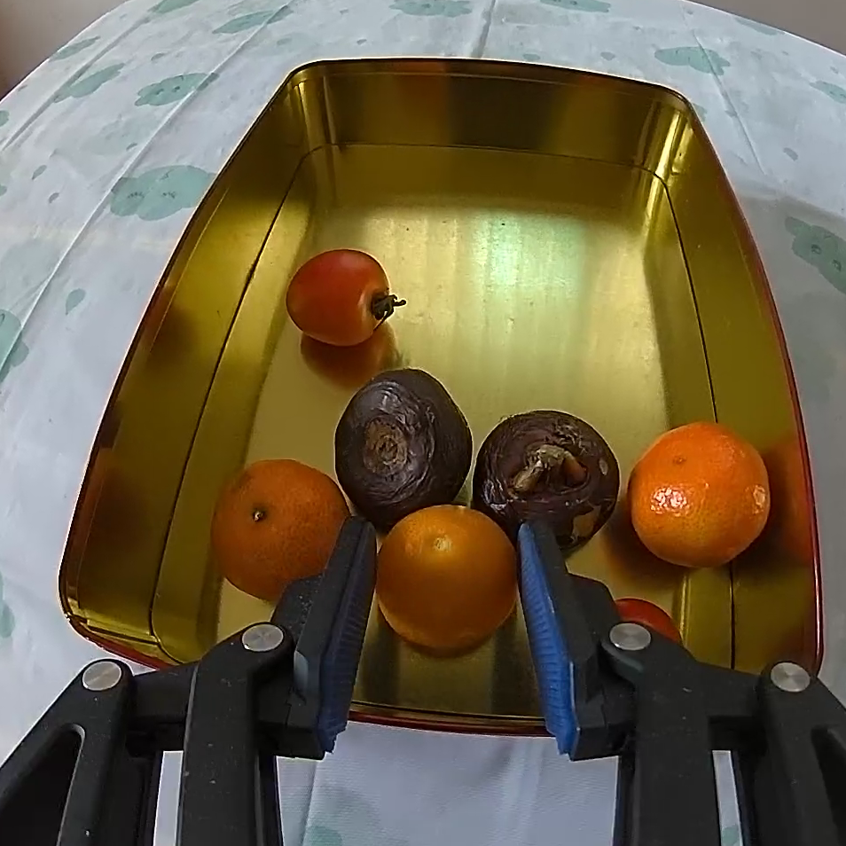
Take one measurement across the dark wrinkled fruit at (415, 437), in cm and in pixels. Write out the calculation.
True span ~ 3.6 cm
Edges: (342, 486), (458, 409)
Span in the image = sqrt((458 - 342)**2 + (486 - 409)**2) = 139 px
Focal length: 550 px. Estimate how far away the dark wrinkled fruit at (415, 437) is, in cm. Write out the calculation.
Distance = focal length * true span / span in the image = 550 * 3.6 / 139 = 14.2 cm
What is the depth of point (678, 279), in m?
0.20
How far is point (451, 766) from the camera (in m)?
0.12
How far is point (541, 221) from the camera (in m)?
0.21
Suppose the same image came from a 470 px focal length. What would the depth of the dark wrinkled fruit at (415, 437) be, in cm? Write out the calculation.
Distance = focal length * true span / span in the image = 470 * 3.6 / 139 = 12.2 cm
